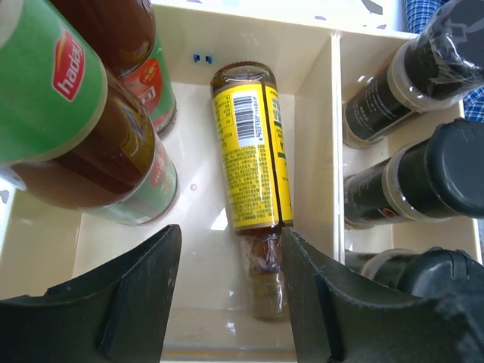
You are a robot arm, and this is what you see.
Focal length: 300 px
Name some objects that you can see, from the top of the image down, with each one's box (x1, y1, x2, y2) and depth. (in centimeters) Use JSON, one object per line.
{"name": "black capped spice jar", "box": [343, 0, 484, 148], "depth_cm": 13.3}
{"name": "green capped sauce bottle", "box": [0, 0, 177, 225], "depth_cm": 7.2}
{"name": "green capped sauce bottle", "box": [50, 0, 176, 135], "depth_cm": 11.2}
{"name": "cream plastic tray", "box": [0, 6, 481, 361], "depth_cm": 18.3}
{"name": "brown bottle yellow label", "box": [214, 84, 292, 229], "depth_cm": 17.3}
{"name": "black capped spice jar", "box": [344, 119, 484, 228], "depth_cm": 11.4}
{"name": "black capped spice jar", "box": [346, 247, 484, 298], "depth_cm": 10.3}

